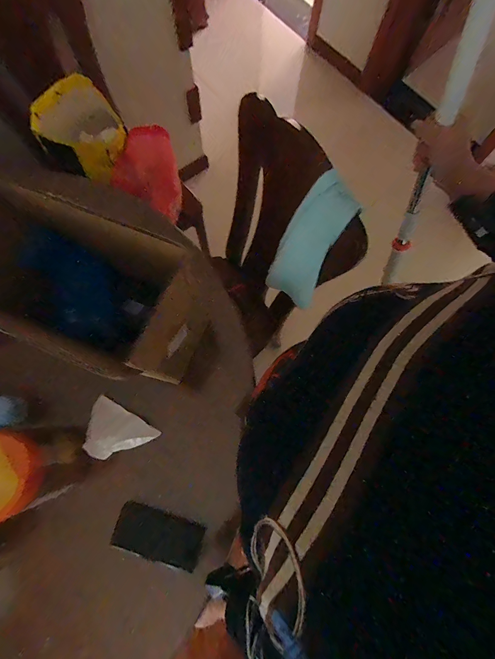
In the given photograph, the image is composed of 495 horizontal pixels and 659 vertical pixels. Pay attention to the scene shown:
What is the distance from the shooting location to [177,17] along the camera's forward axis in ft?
3.625

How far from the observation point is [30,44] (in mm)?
888

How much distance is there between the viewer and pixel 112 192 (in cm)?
97.2

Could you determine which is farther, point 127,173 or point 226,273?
point 226,273

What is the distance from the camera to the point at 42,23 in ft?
2.852

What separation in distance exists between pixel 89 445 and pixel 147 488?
5.74 inches

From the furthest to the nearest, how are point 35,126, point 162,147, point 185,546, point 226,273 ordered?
1. point 226,273
2. point 162,147
3. point 35,126
4. point 185,546

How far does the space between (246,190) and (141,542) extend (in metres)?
0.854

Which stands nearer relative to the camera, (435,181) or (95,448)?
(435,181)

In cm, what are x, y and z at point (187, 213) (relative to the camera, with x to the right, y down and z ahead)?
(-25.4, -49.2, 123.6)

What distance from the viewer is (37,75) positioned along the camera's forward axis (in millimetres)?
932

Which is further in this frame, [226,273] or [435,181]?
[226,273]

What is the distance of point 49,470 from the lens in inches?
20.11

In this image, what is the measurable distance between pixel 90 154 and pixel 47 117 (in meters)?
0.134

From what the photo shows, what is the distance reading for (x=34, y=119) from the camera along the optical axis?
83.4 cm

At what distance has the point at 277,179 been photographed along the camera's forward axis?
2.216 ft

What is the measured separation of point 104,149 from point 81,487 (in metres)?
0.944

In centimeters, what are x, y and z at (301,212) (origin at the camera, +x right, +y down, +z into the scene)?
(10.8, -23.4, 58.5)

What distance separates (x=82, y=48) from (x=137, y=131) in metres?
0.297

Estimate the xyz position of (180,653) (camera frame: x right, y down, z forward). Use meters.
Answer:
(-0.197, 0.955, 0.860)

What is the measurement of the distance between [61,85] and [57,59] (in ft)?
0.408

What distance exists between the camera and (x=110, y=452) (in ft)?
1.941

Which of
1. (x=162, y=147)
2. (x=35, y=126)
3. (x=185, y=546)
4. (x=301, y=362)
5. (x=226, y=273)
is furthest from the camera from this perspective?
(x=226, y=273)
